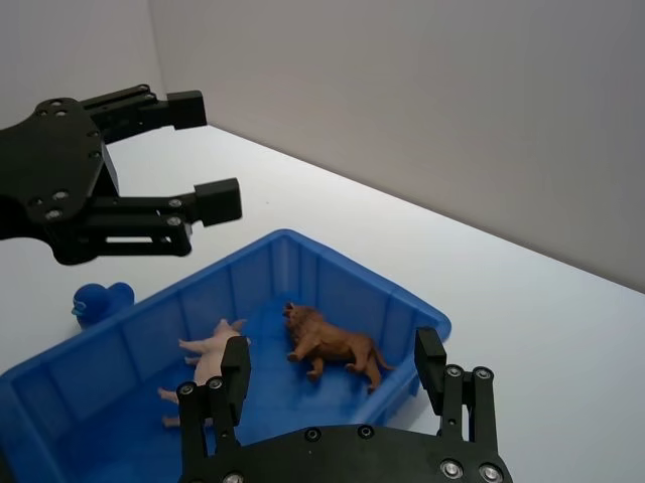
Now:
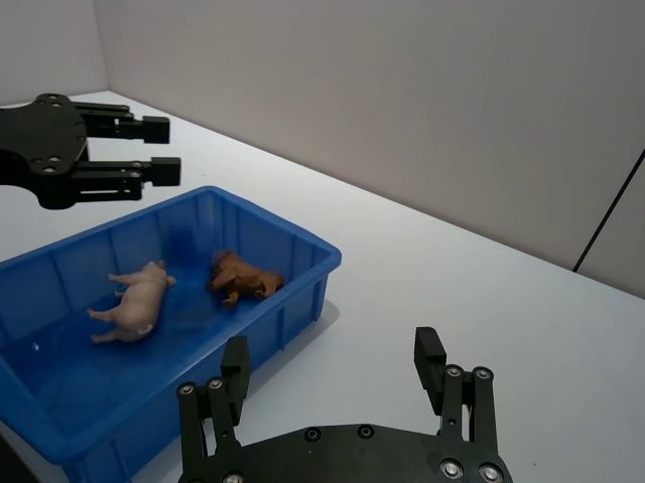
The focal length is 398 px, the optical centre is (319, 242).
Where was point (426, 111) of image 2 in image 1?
[529, 131]
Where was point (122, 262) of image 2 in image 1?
[193, 325]
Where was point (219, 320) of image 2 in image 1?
[301, 394]
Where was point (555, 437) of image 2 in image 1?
out of view
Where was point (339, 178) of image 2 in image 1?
[417, 205]
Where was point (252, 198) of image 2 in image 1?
[324, 232]
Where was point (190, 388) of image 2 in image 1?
on the gripper
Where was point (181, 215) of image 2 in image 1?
[255, 266]
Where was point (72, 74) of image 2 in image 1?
hidden
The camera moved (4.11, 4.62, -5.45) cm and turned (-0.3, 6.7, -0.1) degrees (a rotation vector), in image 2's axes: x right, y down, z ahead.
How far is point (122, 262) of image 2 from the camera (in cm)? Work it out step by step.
Match in image 1: (193, 325)
Lens distortion: small
Corrected for the turn = (193, 325) rotated by (0.3, -6.7, 0.1) degrees = (140, 326)
Shift in y = 326 − 262 = 64 px
Pixels from centre = 326 − 242 = 84 px
Depth = (focal length × move down − pixels from centre × move ahead) / shift = (398 × 4.62 − 84 × (-5.45)) / 64 = (1838.76 − (-457.8)) / 64 = 2296.56 / 64 = 35.9 cm
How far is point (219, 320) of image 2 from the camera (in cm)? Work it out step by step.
Match in image 1: (301, 394)
Lens distortion: small
Corrected for the turn = (301, 394) rotated by (0.3, -6.7, 0.1) degrees = (254, 393)
Shift in y = 393 − 320 = 73 px
Pixels from centre = 393 − 242 = 151 px
Depth = (focal length × move down − pixels from centre × move ahead) / shift = (398 × 4.62 − 151 × (-5.45)) / 73 = (1838.76 − (-822.95)) / 73 = 2661.71 / 73 = 36.5 cm
